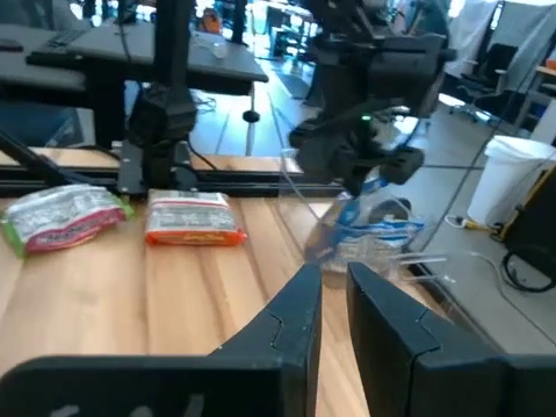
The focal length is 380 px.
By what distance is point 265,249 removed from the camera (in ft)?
1.901

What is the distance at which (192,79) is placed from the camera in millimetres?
936

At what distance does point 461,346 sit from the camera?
59 millimetres

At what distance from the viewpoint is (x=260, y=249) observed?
578mm

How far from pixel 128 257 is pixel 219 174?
26.2 centimetres

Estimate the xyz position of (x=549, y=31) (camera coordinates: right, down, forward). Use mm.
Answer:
(2596, -1688, 3441)

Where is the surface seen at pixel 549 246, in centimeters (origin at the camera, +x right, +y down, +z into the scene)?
(160.1, 22.6, 211.5)

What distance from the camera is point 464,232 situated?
2450 mm

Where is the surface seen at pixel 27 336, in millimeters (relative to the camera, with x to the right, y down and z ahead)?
(-248, 127, 389)

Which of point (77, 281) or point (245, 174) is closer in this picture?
point (77, 281)

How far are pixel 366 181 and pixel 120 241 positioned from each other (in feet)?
1.132

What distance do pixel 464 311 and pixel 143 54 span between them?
2.804ft

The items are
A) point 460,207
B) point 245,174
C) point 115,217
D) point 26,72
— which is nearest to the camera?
point 115,217

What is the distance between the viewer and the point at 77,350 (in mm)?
383

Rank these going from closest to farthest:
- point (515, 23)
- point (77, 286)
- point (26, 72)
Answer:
point (77, 286) < point (26, 72) < point (515, 23)

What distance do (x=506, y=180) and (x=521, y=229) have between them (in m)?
0.323

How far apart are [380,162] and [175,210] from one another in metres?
0.302

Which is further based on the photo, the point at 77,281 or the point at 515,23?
the point at 515,23

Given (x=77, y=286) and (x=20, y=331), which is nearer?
(x=20, y=331)

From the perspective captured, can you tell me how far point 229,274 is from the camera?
0.516m

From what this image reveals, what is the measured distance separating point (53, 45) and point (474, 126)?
514.1 centimetres

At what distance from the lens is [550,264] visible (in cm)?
210.5

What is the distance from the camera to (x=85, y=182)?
23.58 inches
